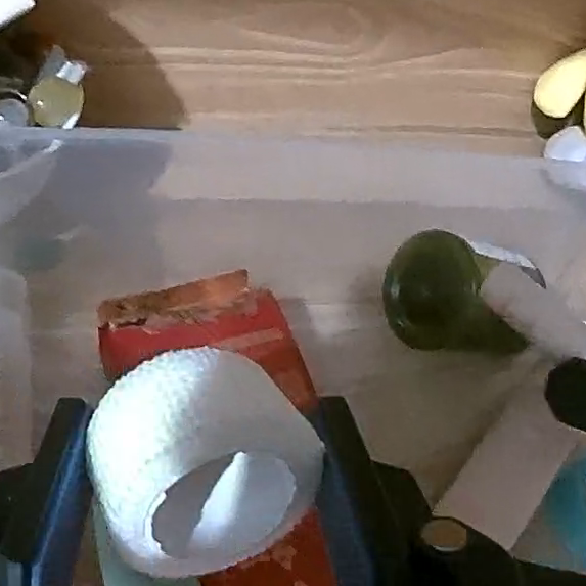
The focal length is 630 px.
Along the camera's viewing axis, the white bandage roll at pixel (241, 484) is 11cm out.
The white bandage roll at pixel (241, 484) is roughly 4cm across.
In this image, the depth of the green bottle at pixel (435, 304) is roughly 20cm.
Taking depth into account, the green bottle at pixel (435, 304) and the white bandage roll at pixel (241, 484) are 12cm apart.
